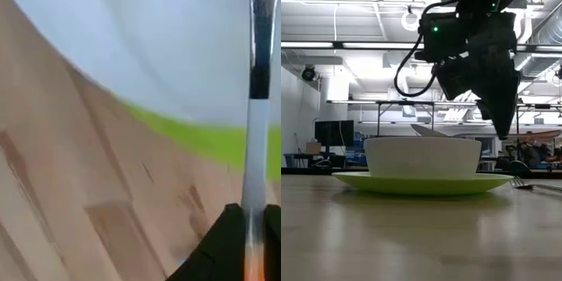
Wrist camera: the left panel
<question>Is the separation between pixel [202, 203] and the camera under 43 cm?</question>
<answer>Yep</answer>
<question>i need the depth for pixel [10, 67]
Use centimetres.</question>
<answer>Roughly 22.6 cm</answer>
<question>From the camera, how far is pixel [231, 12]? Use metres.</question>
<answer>Roughly 0.144 m</answer>
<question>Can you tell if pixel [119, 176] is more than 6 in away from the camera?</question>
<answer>Yep</answer>
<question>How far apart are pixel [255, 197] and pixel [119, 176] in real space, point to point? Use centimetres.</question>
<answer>Roughly 13.0 cm</answer>
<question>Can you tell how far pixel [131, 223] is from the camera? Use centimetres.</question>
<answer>Roughly 22.8 cm</answer>
